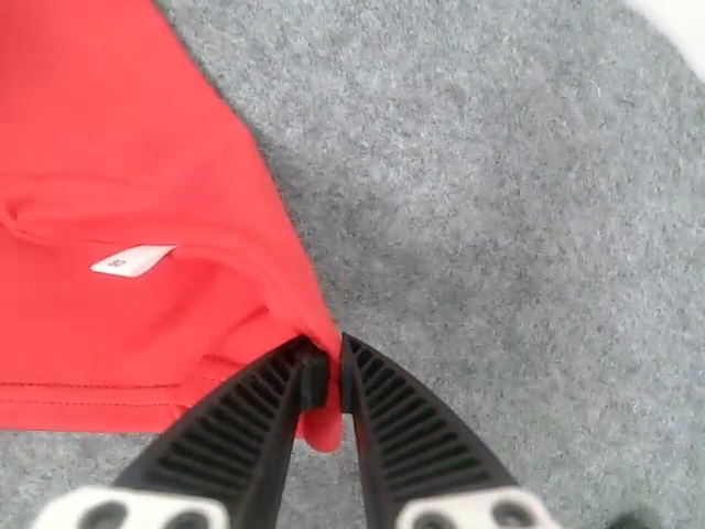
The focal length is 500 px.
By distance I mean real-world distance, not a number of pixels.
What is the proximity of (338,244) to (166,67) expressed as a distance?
0.094 m

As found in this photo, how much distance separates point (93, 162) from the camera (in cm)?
17.3

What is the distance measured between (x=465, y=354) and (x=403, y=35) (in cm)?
14.7

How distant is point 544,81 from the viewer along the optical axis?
0.786 ft

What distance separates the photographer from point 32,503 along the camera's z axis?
0.620ft

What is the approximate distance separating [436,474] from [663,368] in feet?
0.770

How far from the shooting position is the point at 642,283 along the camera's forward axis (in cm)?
26.0

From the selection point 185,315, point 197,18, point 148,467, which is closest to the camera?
point 148,467

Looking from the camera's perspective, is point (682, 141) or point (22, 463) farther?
point (682, 141)

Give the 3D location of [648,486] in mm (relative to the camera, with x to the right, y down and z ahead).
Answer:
(153, 119, 267)

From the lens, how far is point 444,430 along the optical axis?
9.5 centimetres

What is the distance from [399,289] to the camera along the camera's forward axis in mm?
224

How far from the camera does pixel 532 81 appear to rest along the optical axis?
0.781ft

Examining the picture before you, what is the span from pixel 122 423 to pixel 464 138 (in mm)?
183

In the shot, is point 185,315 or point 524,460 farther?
point 524,460

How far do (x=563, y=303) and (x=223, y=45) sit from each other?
195 mm

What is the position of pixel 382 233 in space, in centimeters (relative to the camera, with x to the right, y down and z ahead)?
(0.9, -1.4, 22.1)

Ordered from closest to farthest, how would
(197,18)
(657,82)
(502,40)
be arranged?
(197,18) < (502,40) < (657,82)

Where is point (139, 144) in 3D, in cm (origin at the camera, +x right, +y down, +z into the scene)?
(-7.9, -4.3, 17.7)

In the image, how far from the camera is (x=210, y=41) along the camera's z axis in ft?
0.653

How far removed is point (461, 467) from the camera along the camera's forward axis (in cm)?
8.6

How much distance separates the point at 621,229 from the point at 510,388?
100 mm
